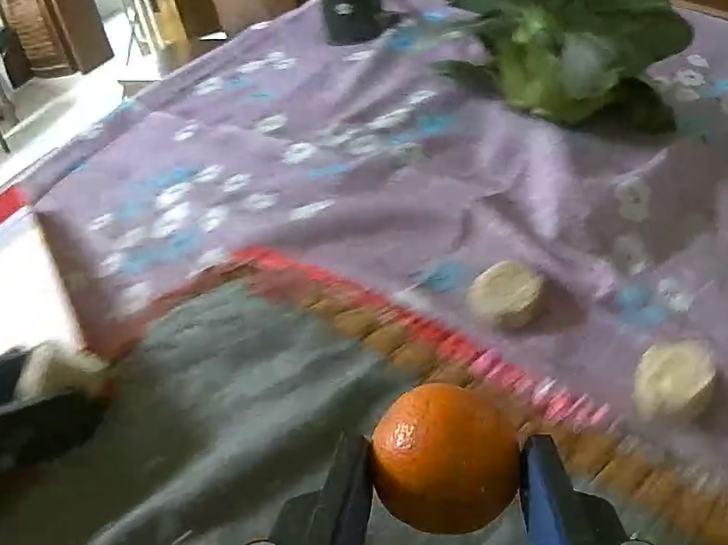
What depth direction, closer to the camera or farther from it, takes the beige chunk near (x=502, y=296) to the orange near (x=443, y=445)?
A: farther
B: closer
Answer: B
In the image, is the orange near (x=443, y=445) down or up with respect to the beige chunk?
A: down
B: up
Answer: A
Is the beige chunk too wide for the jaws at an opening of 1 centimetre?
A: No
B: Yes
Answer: B
